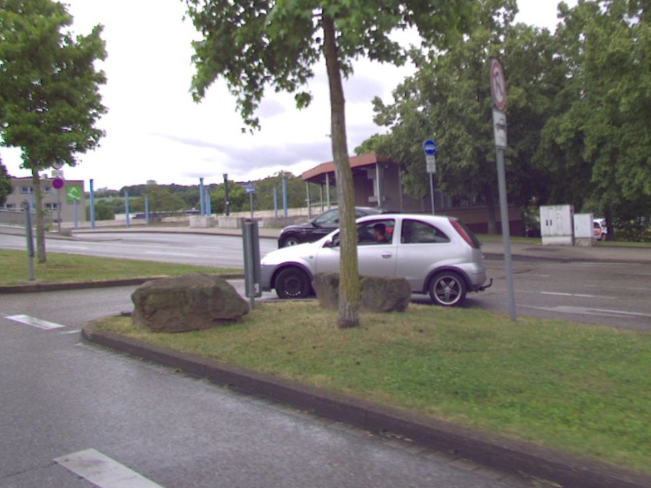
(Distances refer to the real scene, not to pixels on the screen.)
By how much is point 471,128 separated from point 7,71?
1633 centimetres

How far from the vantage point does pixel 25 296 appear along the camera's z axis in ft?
40.8

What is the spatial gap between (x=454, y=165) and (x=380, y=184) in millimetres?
11690

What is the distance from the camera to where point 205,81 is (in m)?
7.99

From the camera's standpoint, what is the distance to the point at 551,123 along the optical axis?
24.1 m

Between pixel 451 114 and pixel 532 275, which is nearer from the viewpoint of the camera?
pixel 532 275

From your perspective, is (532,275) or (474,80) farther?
(474,80)

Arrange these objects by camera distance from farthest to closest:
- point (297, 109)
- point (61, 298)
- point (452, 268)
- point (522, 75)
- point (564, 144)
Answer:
point (522, 75), point (564, 144), point (61, 298), point (452, 268), point (297, 109)

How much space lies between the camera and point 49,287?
12.8 metres

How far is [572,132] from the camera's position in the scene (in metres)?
23.5

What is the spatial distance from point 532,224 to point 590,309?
97.9ft

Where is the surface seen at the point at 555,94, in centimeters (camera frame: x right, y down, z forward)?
(942, -594, 2639)

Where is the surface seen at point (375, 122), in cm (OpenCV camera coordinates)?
(226, -532, 2964)

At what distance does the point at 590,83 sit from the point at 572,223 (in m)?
6.16

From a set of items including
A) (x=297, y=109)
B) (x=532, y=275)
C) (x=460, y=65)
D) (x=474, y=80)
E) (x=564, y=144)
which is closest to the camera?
(x=297, y=109)

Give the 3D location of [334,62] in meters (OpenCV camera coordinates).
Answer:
(0.13, -2.25, 8.37)

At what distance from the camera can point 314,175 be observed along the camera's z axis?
39.3 meters

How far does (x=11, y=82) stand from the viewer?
15.5m

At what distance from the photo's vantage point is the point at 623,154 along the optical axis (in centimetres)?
2602

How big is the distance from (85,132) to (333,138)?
39.2 ft

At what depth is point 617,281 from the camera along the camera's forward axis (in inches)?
548

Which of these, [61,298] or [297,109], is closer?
[297,109]

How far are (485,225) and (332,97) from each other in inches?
1083
